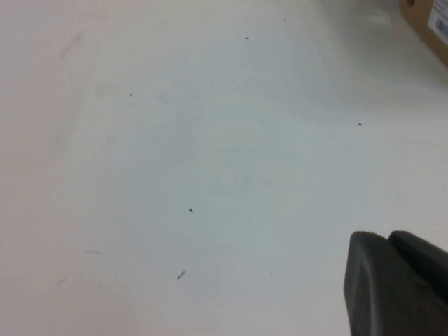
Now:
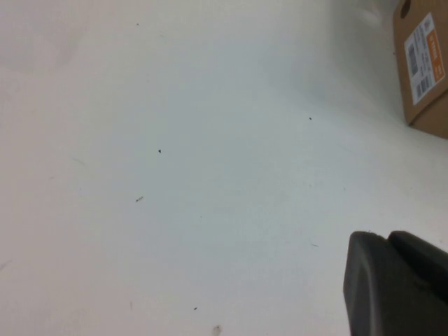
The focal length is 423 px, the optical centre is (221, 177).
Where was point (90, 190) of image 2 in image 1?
[124, 281]
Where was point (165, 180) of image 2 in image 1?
[217, 242]
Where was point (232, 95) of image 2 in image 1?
[268, 129]
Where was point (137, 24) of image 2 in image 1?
[142, 95]
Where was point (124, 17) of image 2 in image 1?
[126, 92]
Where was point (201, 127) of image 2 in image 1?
[243, 171]
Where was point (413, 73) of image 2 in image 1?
out of view
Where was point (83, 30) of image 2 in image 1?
[85, 115]
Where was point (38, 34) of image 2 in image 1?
[36, 132]
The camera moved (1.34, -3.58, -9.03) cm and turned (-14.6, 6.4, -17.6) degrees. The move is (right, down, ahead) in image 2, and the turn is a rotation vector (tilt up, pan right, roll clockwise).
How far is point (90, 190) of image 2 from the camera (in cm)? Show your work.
In image 1: (124, 281)
Lens distortion: small
Without the rotation = (124, 281) rotated by (14.6, -6.4, 17.6) degrees = (65, 133)
Parallax in y = 133 - 190 = -57 px
Pixels from centre = 133 - 177 = -44 px
Depth = (focal length · move down - pixels from centre · move ahead) / parallax = (423 · (-3.58) - (-44) · (-9.03)) / (-57) = (-1514.34 - 397.32) / (-57) = -1911.66 / (-57) = 33.5 cm
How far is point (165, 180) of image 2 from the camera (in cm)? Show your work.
In image 1: (217, 242)
Lens distortion: small
Without the rotation = (217, 242) rotated by (14.6, -6.4, 17.6) degrees = (167, 124)
Parallax in y = 124 - 180 = -56 px
Pixels from centre = 124 - 177 = -53 px
Depth = (focal length · move down - pixels from centre · move ahead) / parallax = (423 · (-3.58) - (-53) · (-9.03)) / (-56) = (-1514.34 - 478.59) / (-56) = -1992.93 / (-56) = 35.6 cm
